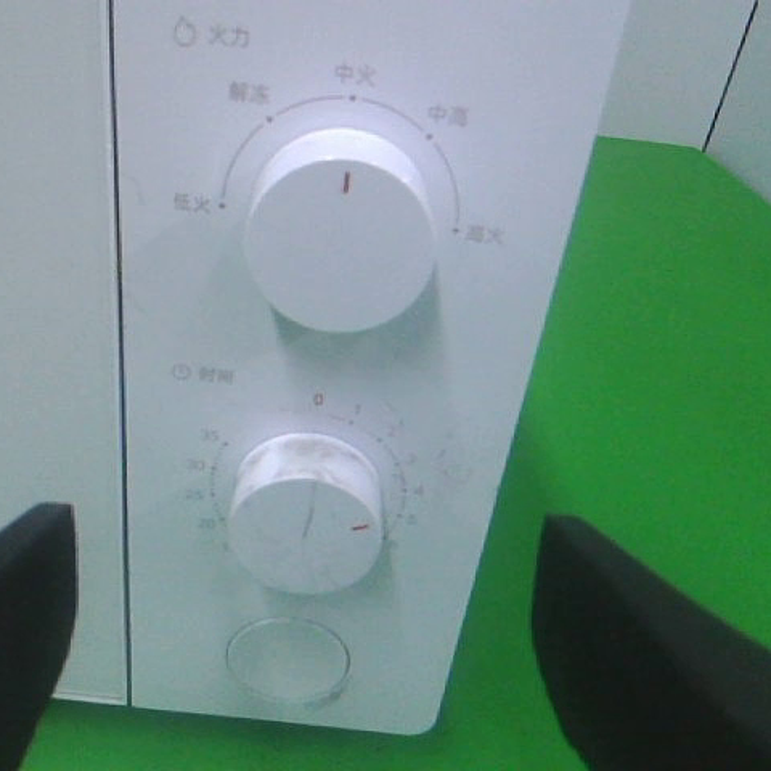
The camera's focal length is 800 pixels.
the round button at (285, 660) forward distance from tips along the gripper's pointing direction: 8.2 cm.
